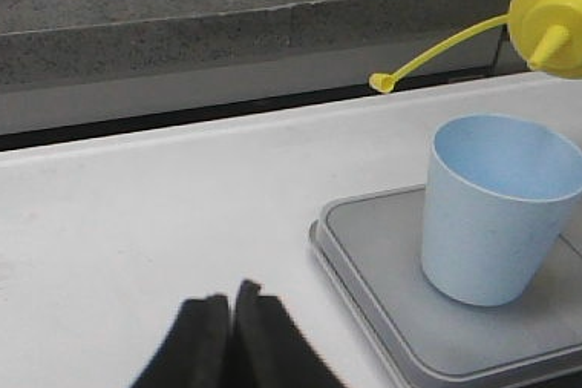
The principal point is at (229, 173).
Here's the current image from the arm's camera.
Express the location of the cup relative to the camera as a 3D vector in inches, with the axes being x forward, y left, z up. (16.5, -6.1, -0.2)
Write the position of the bottle relative to the camera as x, y, z, in inches, using the axes x forward, y left, z up. (14.5, -6.4, 3.0)
